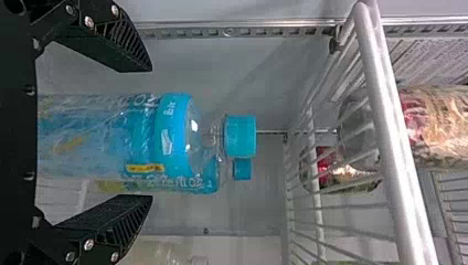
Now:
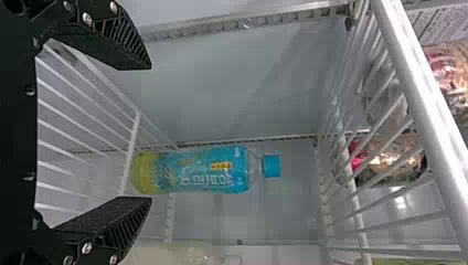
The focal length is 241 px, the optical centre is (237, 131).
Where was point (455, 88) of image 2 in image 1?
[423, 141]
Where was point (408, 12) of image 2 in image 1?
[390, 40]
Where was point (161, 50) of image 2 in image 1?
hidden
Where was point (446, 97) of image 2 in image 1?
[413, 146]
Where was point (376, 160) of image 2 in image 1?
[341, 170]
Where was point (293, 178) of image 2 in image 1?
[261, 171]
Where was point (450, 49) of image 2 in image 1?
[424, 99]
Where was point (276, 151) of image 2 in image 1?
hidden
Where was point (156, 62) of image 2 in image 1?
hidden
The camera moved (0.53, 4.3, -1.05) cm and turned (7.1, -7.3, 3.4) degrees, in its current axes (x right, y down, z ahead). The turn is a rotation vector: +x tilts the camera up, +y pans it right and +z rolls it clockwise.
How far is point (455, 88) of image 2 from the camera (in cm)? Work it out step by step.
In image 1: (423, 141)
Lens distortion: small
With the camera's turn undone = (423, 141) rotated by (-7.1, 7.3, -3.4) degrees = (481, 161)
Parallax in y = 161 - 88 = 73 px
Pixels from centre = 161 - 131 = 30 px
Depth = (focal length * move down - pixels from centre * move ahead) / parallax = (241 * 4.3 - 30 * (-1.05)) / 73 = (1036.3 - (-31.5)) / 73 = 1067.8 / 73 = 14.6 cm
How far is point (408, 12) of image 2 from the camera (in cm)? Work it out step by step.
In image 1: (390, 40)
Lens distortion: small
With the camera's turn undone = (390, 40) rotated by (-7.1, 7.3, -3.4) degrees = (424, 56)
Parallax in y = 56 - 12 = 44 px
Pixels from centre = 56 - 131 = -75 px
Depth = (focal length * move down - pixels from centre * move ahead) / parallax = (241 * 4.3 - (-75) * (-1.05)) / 44 = (1036.3 - 78.75) / 44 = 957.55 / 44 = 21.8 cm
